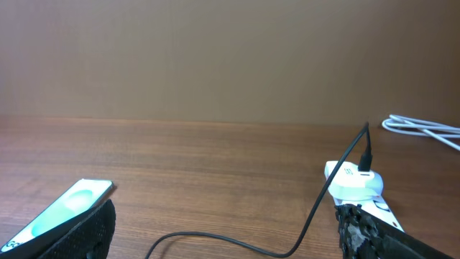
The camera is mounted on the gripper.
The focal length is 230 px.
How far forward of the tool tip is the phone at (83, 195), along the tool axis in cm? Digits only.

22.2

Q: lateral offset of the phone at (83, 195) from the end effector's fingertips. (in cm) Digits only. Use signs: + is right.

-23.4

